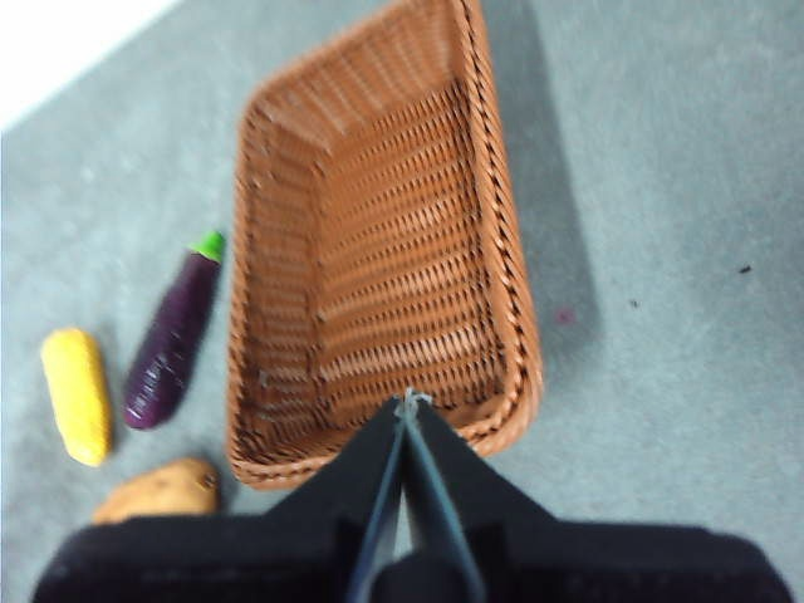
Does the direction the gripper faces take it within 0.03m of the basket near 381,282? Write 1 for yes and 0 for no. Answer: 0
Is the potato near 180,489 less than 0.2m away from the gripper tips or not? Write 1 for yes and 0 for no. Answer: 0
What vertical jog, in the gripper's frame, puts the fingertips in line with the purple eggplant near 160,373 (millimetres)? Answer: down: 142mm
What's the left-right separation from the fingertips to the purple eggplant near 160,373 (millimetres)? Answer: left: 195mm
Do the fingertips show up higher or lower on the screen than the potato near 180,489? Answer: higher
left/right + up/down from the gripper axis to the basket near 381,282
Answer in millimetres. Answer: left: 19mm, down: 50mm
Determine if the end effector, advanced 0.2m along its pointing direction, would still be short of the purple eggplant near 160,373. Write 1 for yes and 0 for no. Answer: 1
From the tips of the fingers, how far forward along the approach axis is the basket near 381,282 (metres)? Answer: 0.233m
